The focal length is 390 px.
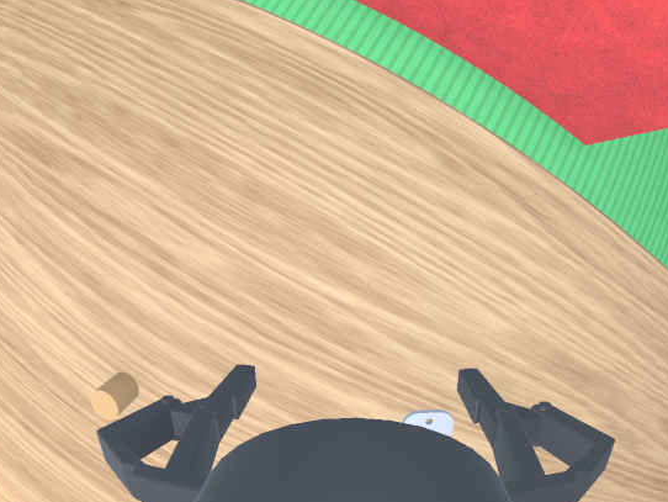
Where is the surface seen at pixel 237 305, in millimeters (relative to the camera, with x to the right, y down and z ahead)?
(-47, 27, 184)

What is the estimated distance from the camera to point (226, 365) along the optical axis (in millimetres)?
188

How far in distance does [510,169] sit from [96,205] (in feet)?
0.70

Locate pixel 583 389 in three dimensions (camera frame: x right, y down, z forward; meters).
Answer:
(0.148, 0.085, 0.188)

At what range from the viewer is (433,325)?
0.18 metres

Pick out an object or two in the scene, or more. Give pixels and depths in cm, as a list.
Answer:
- cap (115, 396): 16.8 cm

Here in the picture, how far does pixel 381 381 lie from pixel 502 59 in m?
0.70

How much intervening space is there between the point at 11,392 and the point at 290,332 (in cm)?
21.8

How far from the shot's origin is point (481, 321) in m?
0.18

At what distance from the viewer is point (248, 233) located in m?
0.18

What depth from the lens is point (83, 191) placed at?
17.8cm

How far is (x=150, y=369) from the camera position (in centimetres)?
18.9

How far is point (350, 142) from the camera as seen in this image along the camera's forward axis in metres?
0.17

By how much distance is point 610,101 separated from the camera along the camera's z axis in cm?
53.4

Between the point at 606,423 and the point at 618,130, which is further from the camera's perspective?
the point at 618,130

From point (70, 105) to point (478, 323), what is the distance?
0.825 ft
